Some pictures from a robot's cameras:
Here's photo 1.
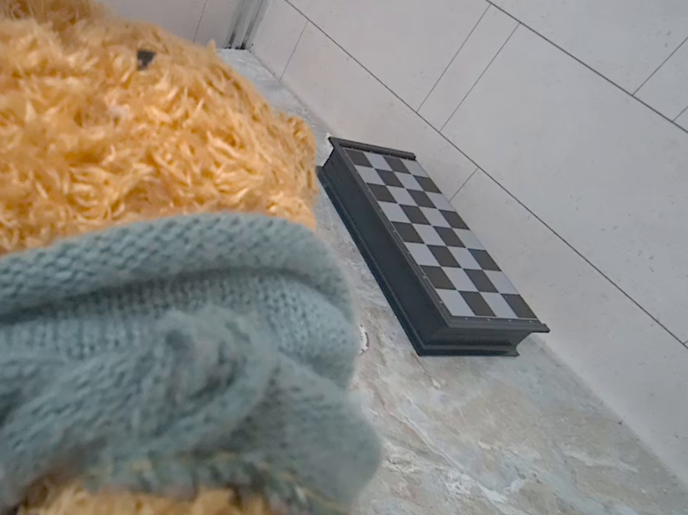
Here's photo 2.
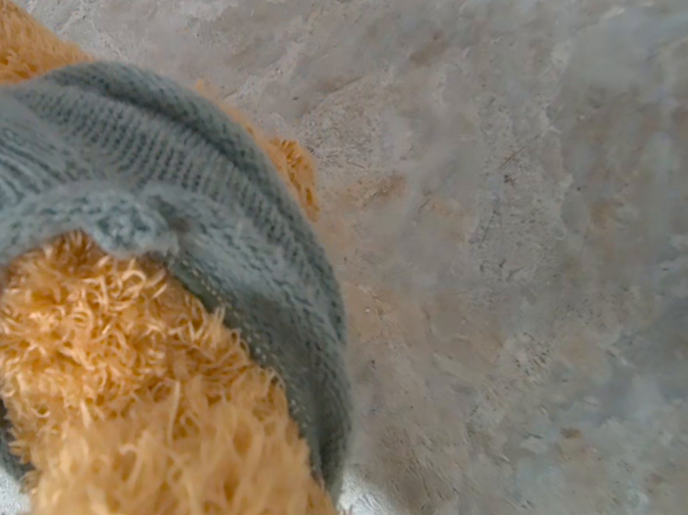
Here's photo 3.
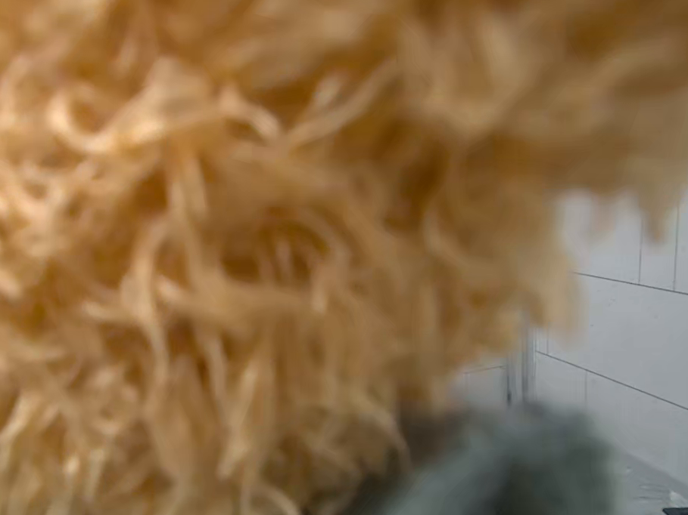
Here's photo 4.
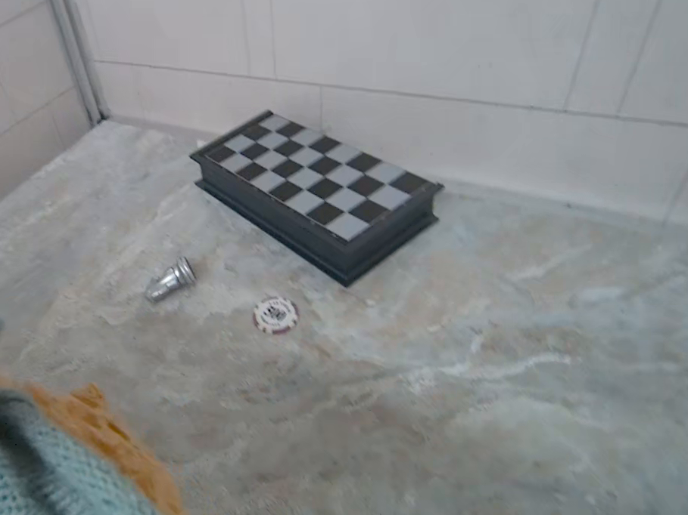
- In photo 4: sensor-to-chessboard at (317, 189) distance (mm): 534
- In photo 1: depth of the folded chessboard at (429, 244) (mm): 542
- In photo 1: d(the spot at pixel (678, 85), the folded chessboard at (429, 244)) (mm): 225
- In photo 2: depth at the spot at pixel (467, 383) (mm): 238
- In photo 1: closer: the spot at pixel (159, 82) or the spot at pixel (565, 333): spot at pixel (159, 82)
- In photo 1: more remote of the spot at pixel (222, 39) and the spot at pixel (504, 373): spot at pixel (222, 39)
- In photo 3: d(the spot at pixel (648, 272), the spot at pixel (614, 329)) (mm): 82
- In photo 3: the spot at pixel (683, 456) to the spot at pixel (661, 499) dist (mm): 65
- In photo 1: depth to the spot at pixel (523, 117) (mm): 618
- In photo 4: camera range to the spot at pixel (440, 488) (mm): 364
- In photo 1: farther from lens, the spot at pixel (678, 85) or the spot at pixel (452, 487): spot at pixel (678, 85)
